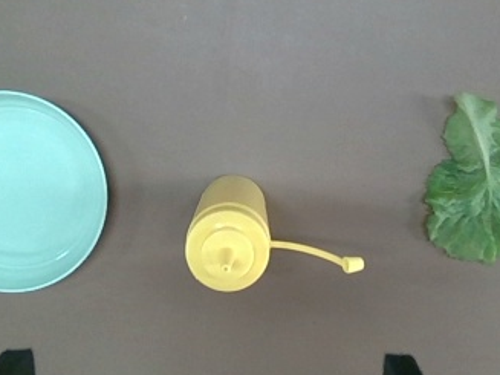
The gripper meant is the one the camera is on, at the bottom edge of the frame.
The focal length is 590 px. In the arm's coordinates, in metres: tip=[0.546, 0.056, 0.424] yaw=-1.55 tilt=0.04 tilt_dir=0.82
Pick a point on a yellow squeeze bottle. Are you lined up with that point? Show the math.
Yellow squeeze bottle: at (228, 238)
Going straight down, the gripper lands at: (253, 176)
Error right in the image ~ -0.013 m
Error up in the image ~ -0.024 m
Image right, in the arm's axes = (cos(yaw), sin(yaw)) = (cos(-1.55), sin(-1.55)) = (0.021, -1.000)
Image up, in the arm's axes = (-sin(yaw), cos(yaw)) = (1.000, 0.021)
Move = error right * image right + error up * image up = -0.013 * (0.021, -1.000) + (-0.024) * (1.000, 0.021) = (-0.024, 0.012) m
Goal = tip + move = (0.546, 0.056) + (-0.024, 0.012) = (0.522, 0.068) m
Length of the move = sqrt((-0.024)**2 + 0.012**2) = 0.027 m
Lined up (within 0.02 m)? 0.027 >= 0.02, so no
